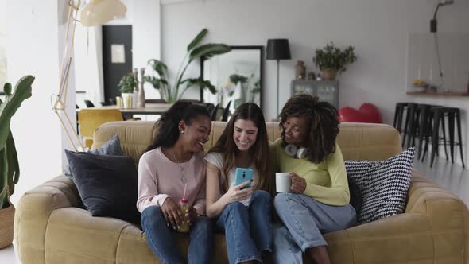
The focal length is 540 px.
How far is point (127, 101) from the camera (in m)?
7.11
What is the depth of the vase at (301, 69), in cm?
1022.3
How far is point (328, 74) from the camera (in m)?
10.08
